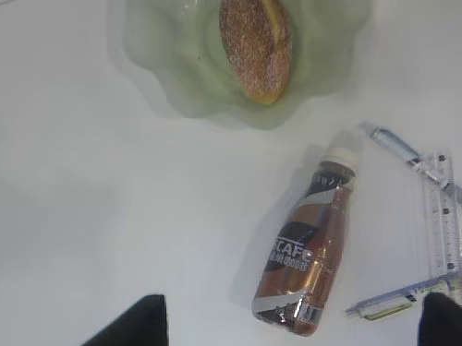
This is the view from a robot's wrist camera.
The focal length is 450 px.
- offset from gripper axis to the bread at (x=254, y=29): 3 cm left; 7 cm up
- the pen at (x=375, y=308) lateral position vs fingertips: 8 cm right
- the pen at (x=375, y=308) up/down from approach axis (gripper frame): 16 cm down
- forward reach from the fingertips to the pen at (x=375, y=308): 25 cm
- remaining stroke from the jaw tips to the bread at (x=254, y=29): 31 cm
